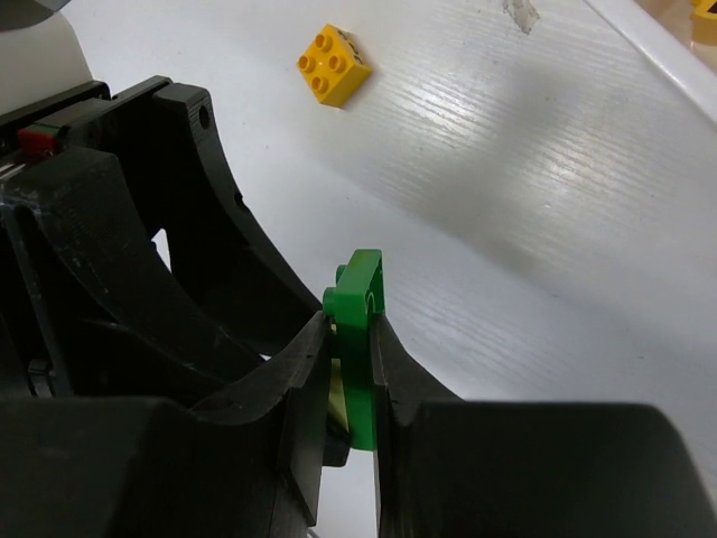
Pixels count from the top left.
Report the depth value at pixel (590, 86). I'd estimate 0.196 m.
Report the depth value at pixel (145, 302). I'd estimate 0.107 m.
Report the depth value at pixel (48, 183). I'd estimate 0.086 m.
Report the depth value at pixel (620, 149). I'd estimate 0.194 m.
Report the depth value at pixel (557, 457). I'd estimate 0.031 m.
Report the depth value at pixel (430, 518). I'd estimate 0.033 m.
